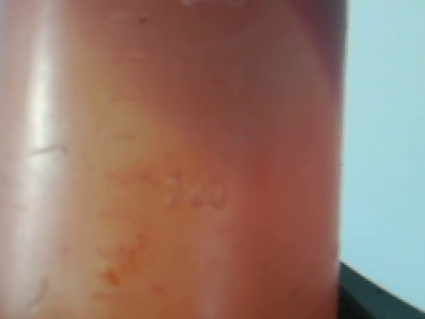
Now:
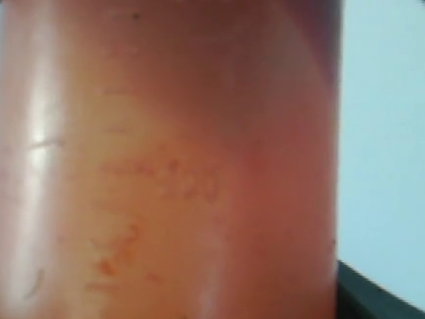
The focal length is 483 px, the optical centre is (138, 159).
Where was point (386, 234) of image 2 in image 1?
[385, 237]
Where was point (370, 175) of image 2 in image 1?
[373, 177]
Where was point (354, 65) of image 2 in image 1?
[365, 66]
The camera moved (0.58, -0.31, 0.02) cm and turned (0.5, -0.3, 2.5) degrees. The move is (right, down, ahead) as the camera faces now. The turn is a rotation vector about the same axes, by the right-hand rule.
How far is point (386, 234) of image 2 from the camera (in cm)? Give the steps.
Match in image 1: (385, 237)
Lens distortion: small
Corrected for the turn = (385, 237) rotated by (-0.5, 0.3, -2.5) degrees = (392, 231)
Shift in x = 392 - 386 = 6 px, too small to triangulate
Depth ≈ 43.9 cm
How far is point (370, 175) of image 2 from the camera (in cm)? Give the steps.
Match in image 1: (373, 177)
Lens distortion: small
Corrected for the turn = (373, 177) rotated by (-0.5, 0.3, -2.5) degrees = (377, 171)
Shift in x = 377 - 370 = 7 px, too small to triangulate
Depth ≈ 38.9 cm
